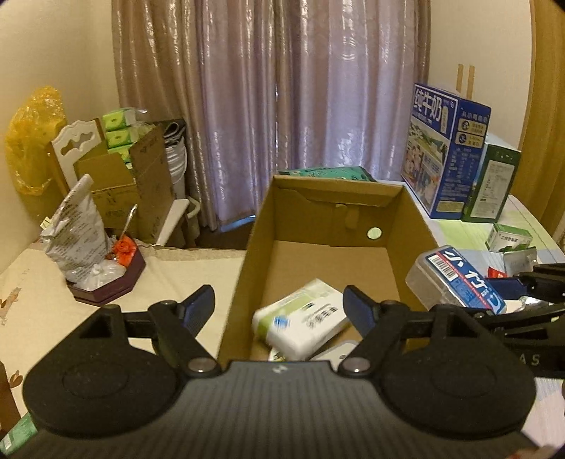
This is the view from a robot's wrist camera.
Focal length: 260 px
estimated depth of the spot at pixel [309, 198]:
0.39 m.
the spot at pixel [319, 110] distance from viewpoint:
1.28 m.
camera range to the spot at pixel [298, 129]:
1.32 m.
